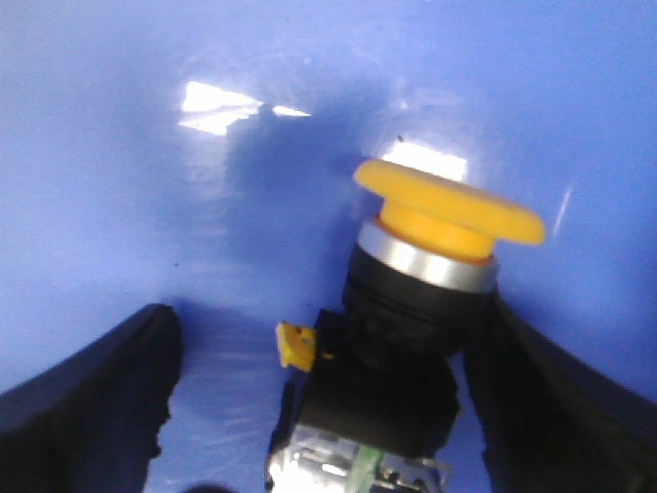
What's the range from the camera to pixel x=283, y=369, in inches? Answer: 5.0
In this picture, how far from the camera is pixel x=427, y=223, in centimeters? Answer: 9.2
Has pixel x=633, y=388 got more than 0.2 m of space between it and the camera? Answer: No.
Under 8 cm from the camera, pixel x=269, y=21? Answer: No.
